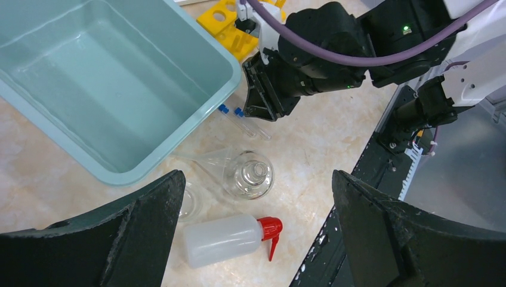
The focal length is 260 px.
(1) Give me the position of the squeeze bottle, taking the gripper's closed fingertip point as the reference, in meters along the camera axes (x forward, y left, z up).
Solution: [0.209, 0.049, -0.114]
